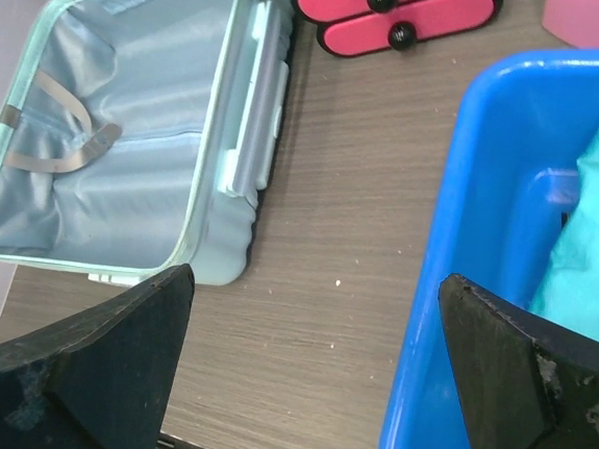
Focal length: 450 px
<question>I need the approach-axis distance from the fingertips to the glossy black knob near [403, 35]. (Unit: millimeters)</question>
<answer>359 mm</answer>
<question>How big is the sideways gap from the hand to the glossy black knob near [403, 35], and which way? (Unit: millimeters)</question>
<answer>84 mm to the right</answer>
